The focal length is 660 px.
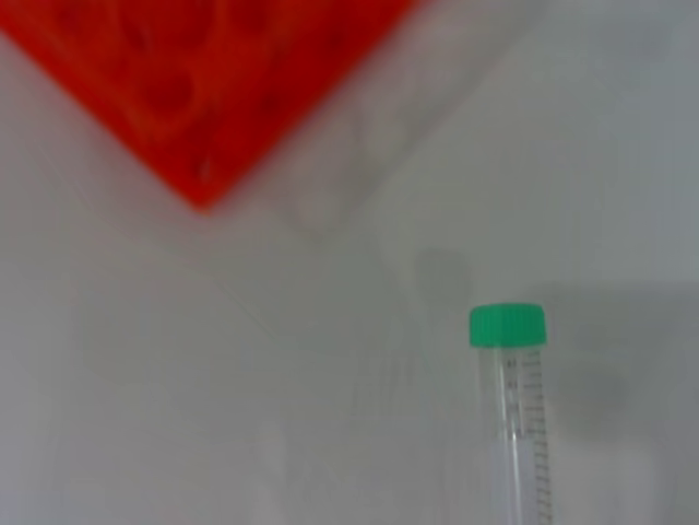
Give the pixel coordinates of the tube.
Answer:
(519,415)

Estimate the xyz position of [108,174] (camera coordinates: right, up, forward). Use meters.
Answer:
(-0.096, 0.035, 0.258)

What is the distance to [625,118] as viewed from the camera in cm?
25.5

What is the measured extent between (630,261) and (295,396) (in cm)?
13.0

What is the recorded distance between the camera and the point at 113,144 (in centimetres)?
26.2

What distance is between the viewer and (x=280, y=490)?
0.754 ft

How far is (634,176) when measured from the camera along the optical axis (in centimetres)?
24.9

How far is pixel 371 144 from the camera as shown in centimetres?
25.6

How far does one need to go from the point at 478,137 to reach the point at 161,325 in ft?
0.454

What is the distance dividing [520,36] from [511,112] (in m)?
0.033

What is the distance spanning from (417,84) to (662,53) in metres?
0.096

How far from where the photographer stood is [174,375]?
0.237 meters

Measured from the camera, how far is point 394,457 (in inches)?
9.13

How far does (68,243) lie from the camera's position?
0.821ft

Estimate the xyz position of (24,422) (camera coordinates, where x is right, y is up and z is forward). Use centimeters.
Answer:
(-11.7, -5.6, 23.5)
